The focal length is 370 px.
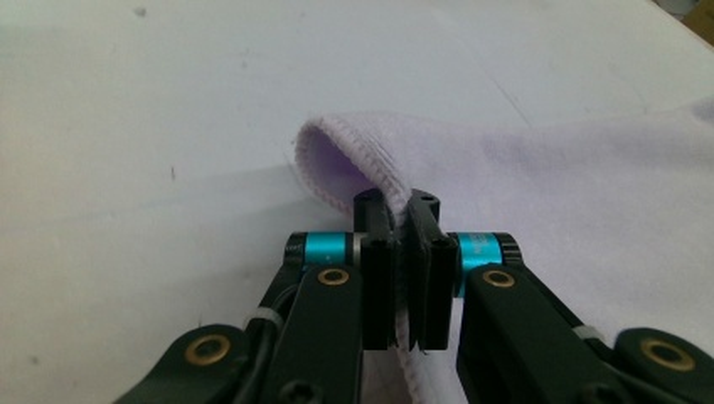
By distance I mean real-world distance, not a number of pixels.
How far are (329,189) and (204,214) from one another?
0.147ft

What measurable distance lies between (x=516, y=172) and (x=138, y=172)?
16.6 centimetres

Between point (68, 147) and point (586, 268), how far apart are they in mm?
213

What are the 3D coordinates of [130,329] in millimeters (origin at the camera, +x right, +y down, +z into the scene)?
(-64, 36, 102)

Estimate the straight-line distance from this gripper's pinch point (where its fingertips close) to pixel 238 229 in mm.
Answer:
53

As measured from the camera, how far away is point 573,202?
18.3 cm

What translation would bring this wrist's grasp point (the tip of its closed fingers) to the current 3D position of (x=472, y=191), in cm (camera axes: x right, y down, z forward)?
(4.4, -1.3, 5.6)

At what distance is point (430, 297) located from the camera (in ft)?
0.26

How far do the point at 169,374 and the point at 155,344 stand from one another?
0.06 metres

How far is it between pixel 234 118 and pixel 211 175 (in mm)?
32

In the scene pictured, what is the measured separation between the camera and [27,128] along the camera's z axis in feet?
0.42

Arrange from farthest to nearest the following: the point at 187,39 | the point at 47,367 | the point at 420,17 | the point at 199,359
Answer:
the point at 420,17, the point at 187,39, the point at 47,367, the point at 199,359

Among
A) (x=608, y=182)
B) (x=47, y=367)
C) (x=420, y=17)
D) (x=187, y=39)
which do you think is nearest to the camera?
(x=47, y=367)

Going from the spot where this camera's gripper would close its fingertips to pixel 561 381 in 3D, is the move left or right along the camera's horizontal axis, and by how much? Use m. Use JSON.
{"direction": "right", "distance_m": 0.018}

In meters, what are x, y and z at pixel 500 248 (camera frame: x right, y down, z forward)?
(0.032, 0.010, 0.083)

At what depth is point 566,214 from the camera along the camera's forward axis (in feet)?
0.58

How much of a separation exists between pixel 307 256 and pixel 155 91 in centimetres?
11.7

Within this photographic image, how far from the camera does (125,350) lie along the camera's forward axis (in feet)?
0.33

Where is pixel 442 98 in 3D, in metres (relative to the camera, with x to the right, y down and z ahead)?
(0.047, -0.058, 0.204)

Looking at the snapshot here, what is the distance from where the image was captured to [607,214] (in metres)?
0.18

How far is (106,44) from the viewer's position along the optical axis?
16.1 cm

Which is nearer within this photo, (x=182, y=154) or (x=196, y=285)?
(x=196, y=285)

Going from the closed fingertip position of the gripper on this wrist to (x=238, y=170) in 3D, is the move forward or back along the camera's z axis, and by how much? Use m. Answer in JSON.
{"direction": "forward", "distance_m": 0.028}

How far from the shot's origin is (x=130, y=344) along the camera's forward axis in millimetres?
100

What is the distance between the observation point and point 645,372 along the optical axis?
0.05m

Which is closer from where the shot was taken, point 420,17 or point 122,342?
point 122,342

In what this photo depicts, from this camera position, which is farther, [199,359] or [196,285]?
[196,285]
